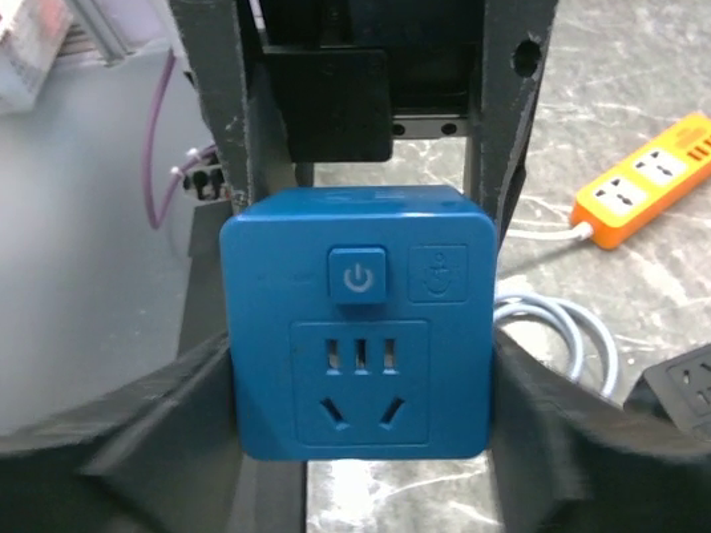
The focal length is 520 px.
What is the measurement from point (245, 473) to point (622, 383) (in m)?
0.293

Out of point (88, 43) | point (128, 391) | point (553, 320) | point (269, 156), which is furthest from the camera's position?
point (88, 43)

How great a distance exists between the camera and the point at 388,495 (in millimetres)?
374

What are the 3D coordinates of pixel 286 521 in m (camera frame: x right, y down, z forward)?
(-0.049, 0.183, 0.376)

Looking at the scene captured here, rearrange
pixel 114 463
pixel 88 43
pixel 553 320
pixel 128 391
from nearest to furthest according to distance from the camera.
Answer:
pixel 114 463, pixel 128 391, pixel 553 320, pixel 88 43

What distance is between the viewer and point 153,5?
428mm

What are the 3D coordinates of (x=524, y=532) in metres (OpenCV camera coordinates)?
(0.031, 0.049, 0.093)

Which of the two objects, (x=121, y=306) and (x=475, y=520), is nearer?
(x=475, y=520)

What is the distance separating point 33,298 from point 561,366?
1.668 feet

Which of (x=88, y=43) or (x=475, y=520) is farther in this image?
(x=88, y=43)

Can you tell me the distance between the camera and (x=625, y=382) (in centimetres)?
38.2

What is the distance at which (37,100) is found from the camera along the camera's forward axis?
0.743 metres

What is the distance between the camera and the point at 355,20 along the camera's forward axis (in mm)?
161

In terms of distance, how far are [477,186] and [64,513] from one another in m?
0.121

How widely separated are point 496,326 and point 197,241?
307mm

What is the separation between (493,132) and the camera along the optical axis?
14.4 cm

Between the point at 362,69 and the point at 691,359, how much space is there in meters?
0.261

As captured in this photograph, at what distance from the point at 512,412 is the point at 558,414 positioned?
0.89 inches

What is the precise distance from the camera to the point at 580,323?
415 mm

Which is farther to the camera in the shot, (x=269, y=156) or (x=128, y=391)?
(x=269, y=156)

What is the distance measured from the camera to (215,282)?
504 millimetres

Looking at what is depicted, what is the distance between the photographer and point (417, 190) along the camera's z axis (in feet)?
0.482

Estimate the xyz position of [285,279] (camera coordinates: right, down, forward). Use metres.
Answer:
(-0.015, 0.003, 0.113)
